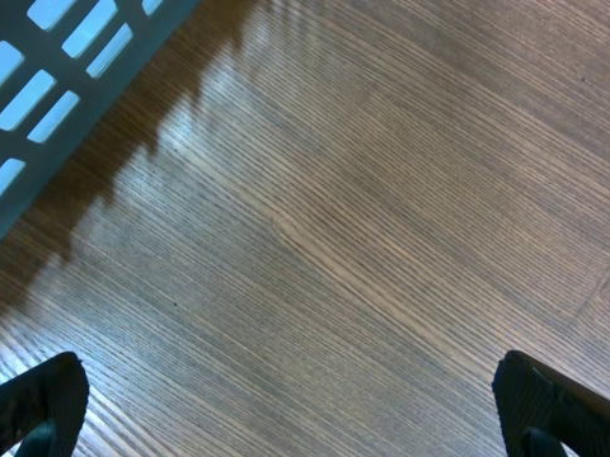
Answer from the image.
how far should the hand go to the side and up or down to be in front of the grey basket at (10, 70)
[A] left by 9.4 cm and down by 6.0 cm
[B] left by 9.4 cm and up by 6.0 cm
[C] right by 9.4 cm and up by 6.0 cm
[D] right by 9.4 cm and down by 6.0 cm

B

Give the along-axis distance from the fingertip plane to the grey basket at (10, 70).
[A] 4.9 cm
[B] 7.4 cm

B

